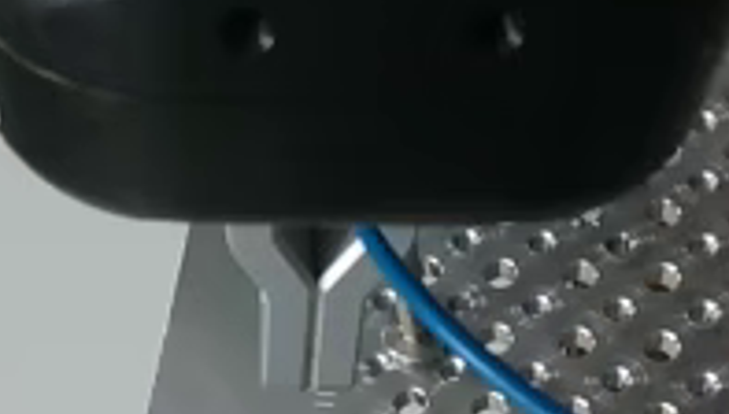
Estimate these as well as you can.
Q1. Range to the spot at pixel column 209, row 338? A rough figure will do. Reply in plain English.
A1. Measured from the camera, the spot at pixel column 209, row 338 is 31 centimeters away.

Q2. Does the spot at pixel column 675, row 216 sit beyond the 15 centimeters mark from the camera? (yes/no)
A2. yes

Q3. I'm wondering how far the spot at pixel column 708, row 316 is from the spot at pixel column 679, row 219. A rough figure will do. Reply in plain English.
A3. The spot at pixel column 679, row 219 and the spot at pixel column 708, row 316 sit about 3 centimeters from each other.

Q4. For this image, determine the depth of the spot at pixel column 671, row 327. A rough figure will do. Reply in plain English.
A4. The estimated depth of the spot at pixel column 671, row 327 from the camera is 29 centimeters.

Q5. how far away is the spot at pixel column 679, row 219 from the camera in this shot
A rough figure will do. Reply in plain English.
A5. From the look of it, the spot at pixel column 679, row 219 is 31 centimeters from the camera.

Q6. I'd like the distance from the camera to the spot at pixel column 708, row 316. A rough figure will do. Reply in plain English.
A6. The z-distance from the camera to the spot at pixel column 708, row 316 is 30 centimeters.

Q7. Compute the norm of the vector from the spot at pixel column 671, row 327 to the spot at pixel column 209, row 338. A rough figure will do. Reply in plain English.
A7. Measured in 3D, the distance from the spot at pixel column 671, row 327 to the spot at pixel column 209, row 338 is 12 centimeters.

